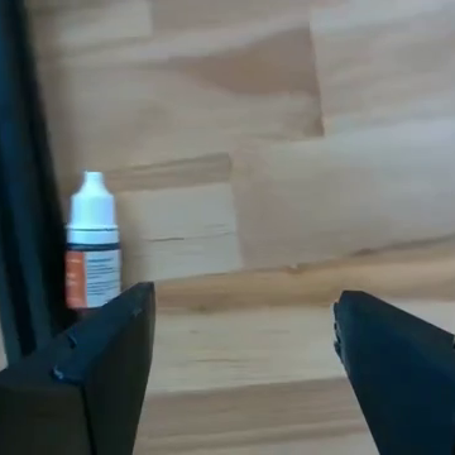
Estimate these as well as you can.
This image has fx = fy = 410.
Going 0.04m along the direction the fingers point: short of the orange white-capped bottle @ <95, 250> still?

Yep.

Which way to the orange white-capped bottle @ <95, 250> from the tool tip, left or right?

I'd say left.

